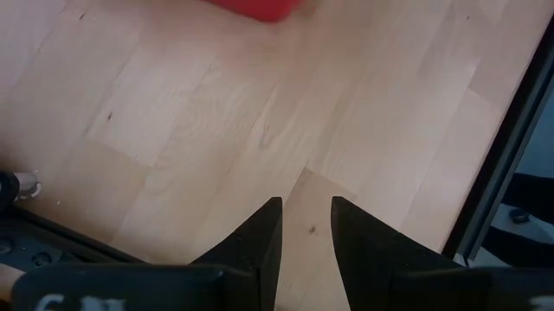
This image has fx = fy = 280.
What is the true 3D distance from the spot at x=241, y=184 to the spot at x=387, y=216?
11.8 cm
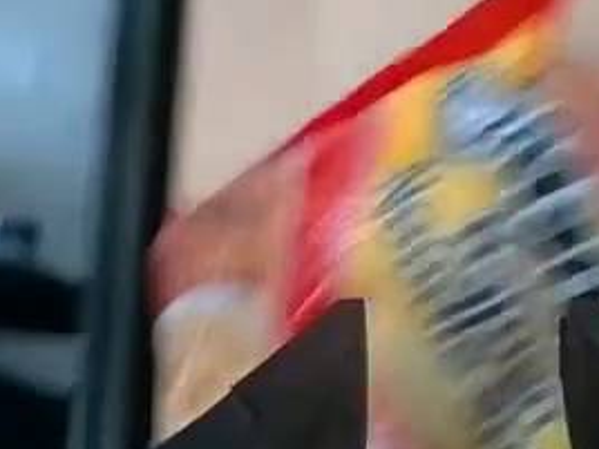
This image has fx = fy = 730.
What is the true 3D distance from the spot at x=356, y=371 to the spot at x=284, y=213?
6.3 cm
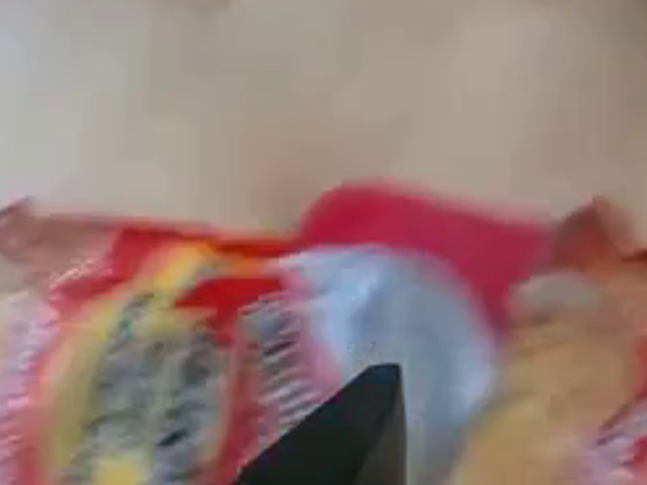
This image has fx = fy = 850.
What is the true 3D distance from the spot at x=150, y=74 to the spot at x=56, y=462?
17.1 cm
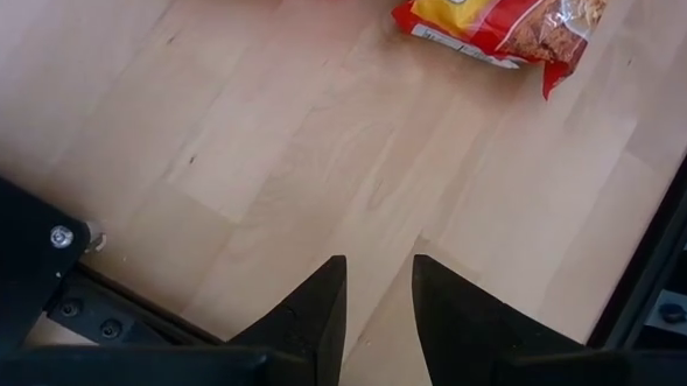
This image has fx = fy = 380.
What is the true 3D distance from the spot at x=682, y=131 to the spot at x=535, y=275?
15.3 cm
